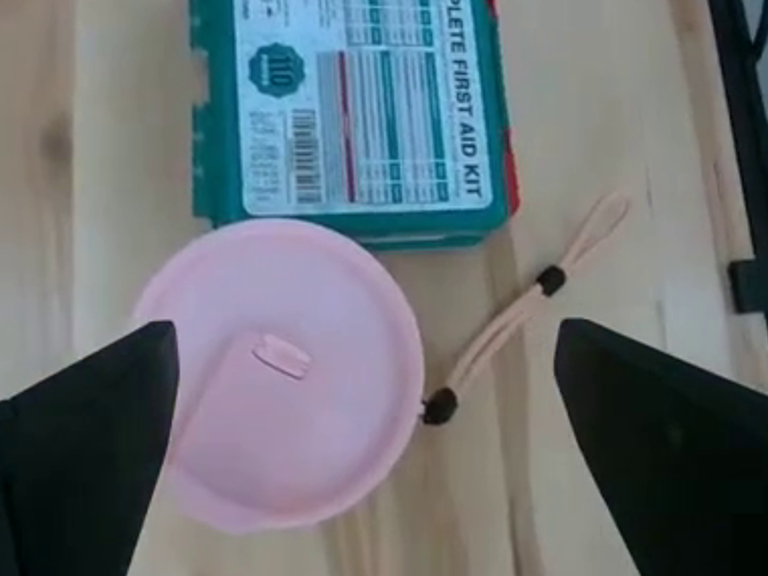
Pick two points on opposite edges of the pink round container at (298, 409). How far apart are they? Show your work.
Physical span ≈ 8.9 cm
Opposite edges: (253, 220), (319, 520)
Span in the image = √((319 − 253)² + (520 − 220)²) = 307 px
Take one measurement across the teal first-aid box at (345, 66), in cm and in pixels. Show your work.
Physical span ≈ 11.7 cm
Opposite edges: (208, 70), (499, 62)
Span in the image = √((499 − 208)² + (70 − 62)²) = 291 px
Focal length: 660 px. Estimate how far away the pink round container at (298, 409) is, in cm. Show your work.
Depth = focal length × physical span ÷ span in the image = 660 × 8.9 ÷ 307 = 19.1 cm
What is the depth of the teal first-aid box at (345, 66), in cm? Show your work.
Depth = focal length × physical span ÷ span in the image = 660 × 11.7 ÷ 291 = 26.5 cm
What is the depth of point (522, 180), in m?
0.310
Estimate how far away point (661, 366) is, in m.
0.085
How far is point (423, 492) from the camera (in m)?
0.277
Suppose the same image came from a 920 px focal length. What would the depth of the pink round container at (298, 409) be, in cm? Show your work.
Depth = focal length × physical span ÷ span in the image = 920 × 8.9 ÷ 307 = 26.7 cm
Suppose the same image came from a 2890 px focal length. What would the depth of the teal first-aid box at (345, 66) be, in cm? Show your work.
Depth = focal length × physical span ÷ span in the image = 2890 × 11.7 ÷ 291 = 116.2 cm
